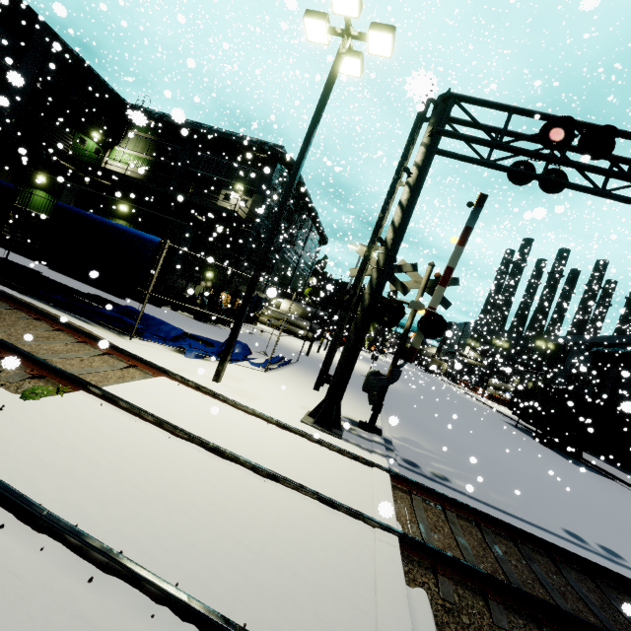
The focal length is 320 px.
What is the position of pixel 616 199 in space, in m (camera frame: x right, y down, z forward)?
(7.25, -2.79, 7.59)

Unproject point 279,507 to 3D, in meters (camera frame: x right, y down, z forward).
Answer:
(-0.47, 2.49, 4.09)

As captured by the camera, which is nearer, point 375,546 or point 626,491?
point 375,546

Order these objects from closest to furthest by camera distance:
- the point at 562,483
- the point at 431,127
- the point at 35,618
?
the point at 35,618 < the point at 431,127 < the point at 562,483

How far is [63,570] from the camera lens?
2.39 metres

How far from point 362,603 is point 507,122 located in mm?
9391

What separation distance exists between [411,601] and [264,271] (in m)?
30.8

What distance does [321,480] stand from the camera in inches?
204

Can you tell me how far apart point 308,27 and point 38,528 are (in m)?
11.3

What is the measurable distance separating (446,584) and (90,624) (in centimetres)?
392

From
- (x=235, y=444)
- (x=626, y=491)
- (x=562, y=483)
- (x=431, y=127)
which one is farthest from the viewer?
(x=626, y=491)

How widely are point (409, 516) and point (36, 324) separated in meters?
9.11

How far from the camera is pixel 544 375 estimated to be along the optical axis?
37.9 meters

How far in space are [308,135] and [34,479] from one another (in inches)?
334

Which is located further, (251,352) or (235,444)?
(251,352)

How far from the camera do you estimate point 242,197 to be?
2683 cm

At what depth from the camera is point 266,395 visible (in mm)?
8633

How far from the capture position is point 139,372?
7176mm

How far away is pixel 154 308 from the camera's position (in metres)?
17.3

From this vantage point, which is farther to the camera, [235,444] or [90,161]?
[90,161]

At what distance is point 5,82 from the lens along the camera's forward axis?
69.3ft

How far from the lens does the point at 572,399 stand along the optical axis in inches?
1282

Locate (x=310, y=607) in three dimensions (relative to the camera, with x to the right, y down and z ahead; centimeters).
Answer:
(-5, 263, 284)
